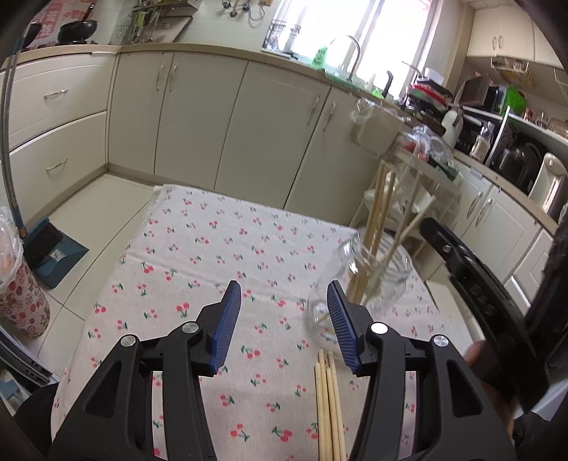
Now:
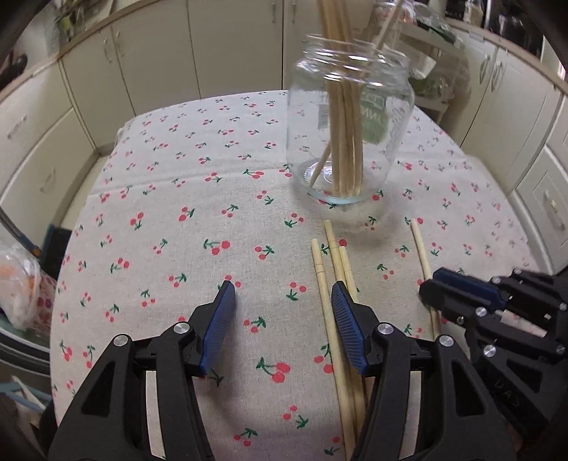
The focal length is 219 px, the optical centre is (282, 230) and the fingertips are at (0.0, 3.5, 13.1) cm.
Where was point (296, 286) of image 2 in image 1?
[300, 387]
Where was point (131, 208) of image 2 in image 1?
[177, 295]
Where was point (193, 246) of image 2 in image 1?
[233, 348]
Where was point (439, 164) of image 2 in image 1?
[407, 309]
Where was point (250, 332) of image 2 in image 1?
[270, 410]
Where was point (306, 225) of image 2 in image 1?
[310, 350]
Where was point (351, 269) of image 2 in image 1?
[337, 383]
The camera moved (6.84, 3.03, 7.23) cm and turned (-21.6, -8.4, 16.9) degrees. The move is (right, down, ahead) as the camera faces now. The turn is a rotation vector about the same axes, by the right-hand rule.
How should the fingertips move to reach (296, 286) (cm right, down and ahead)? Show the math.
Match in image 1: (300, 387)
Lens distortion: too large to triangulate
Estimated depth ≈ 13.0 cm
Right of the camera = (x - centre x) × depth / focal length = (296 - 282) × 13.0 / 219 = 0.8 cm
Down from the camera = (y - centre y) × depth / focal length = (286 - 230) × 13.0 / 219 = 3.3 cm
Offset = (right, down, depth) - fingertips = (0.8, 3.3, 13.0) - (0.0, 3.5, 13.1) = (0.8, -0.2, -0.1) cm
Would the fingertips close on that exact spot? yes
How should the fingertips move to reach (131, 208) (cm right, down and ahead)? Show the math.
Match in image 1: (177, 295)
Lens distortion: too large to triangulate
Estimated depth ≈ 16.1 cm
Right of the camera ≈ -13.4 cm
Down from the camera ≈ -2.0 cm
Offset = (right, down, depth) - fingertips = (-13.4, -2.0, 16.1) - (0.0, 3.5, 13.1) = (-13.4, -5.5, 3.0) cm
Would the fingertips close on that exact spot? no
